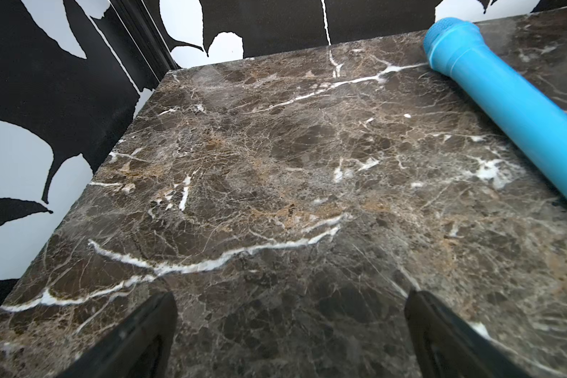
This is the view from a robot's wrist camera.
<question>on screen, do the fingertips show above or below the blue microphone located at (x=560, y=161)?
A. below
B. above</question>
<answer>A</answer>
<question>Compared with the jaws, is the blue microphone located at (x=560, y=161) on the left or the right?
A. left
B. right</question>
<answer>B</answer>
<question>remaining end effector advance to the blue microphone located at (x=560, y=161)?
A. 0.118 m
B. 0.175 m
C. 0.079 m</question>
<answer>C</answer>
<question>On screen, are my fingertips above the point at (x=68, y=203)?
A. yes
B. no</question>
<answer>B</answer>
